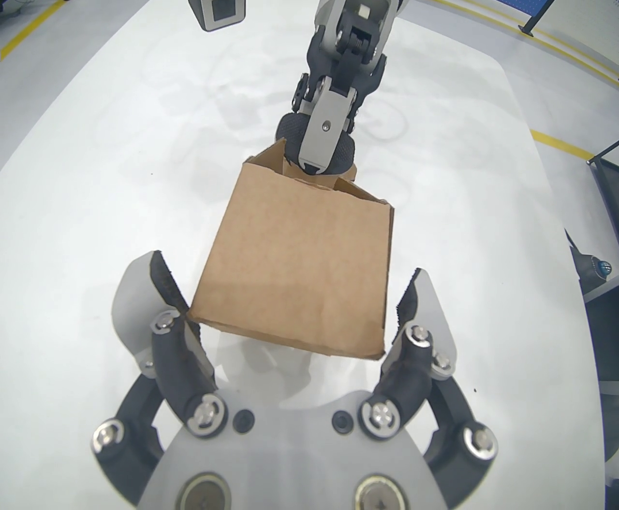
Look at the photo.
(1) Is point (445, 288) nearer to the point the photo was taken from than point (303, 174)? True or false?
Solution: false
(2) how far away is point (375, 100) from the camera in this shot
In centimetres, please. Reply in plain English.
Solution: I'd estimate 28.0 centimeters.
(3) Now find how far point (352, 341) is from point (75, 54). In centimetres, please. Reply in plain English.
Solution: That's roughly 193.0 centimeters.
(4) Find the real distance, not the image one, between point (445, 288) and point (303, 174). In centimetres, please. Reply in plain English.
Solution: Somewhere around 15.8 centimeters.
